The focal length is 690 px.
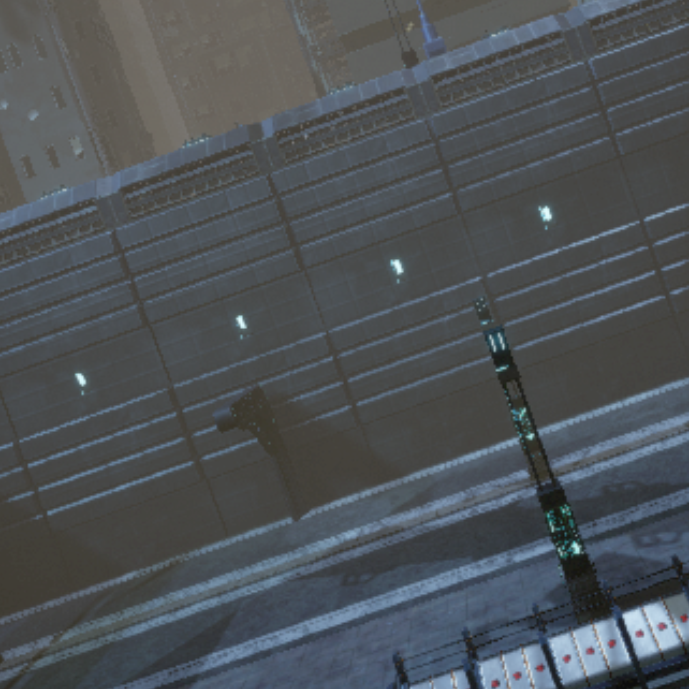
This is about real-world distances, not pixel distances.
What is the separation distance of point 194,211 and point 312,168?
4.51m

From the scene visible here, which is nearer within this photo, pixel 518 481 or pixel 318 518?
pixel 518 481

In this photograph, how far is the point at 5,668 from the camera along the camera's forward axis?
23212 millimetres

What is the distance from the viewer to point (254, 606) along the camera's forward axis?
19.8m

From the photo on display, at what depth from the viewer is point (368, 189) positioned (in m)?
24.2

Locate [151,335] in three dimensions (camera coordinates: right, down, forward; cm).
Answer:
(-674, -51, 2650)

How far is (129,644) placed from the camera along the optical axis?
2085 centimetres

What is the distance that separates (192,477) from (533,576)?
49.6 ft

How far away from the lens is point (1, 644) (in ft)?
84.0

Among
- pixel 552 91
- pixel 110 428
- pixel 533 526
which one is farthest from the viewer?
pixel 110 428

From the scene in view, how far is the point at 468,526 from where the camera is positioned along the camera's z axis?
18831mm

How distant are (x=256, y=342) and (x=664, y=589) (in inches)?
663

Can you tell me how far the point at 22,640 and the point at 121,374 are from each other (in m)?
8.79

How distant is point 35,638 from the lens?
2478 cm

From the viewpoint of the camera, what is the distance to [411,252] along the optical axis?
24502 millimetres

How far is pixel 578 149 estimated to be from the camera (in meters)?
22.8

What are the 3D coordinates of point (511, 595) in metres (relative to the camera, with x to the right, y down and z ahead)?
(3.59, 5.15, 14.54)

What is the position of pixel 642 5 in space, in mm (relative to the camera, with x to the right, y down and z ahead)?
(10726, -12235, 22206)

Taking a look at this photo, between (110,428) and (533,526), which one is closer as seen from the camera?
(533,526)

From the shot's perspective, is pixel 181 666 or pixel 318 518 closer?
pixel 181 666

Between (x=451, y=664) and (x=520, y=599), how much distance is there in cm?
202

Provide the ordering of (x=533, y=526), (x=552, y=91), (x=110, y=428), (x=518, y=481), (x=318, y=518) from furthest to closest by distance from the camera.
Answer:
(x=110, y=428) > (x=318, y=518) > (x=552, y=91) > (x=518, y=481) > (x=533, y=526)

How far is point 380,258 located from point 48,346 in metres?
12.4
